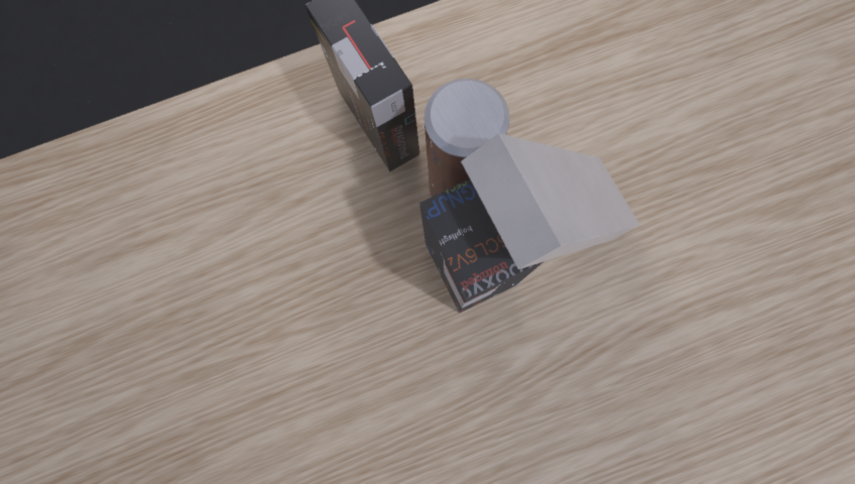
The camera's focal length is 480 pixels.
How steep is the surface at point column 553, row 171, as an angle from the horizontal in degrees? 53 deg.
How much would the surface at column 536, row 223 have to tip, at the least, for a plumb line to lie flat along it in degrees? 53 deg.
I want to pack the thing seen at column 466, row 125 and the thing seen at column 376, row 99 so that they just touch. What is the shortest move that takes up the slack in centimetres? 2.0 cm.
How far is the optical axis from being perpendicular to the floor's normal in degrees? 77 deg.
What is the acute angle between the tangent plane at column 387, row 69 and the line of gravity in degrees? 90 deg.
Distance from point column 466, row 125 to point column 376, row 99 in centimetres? 6.6 cm.
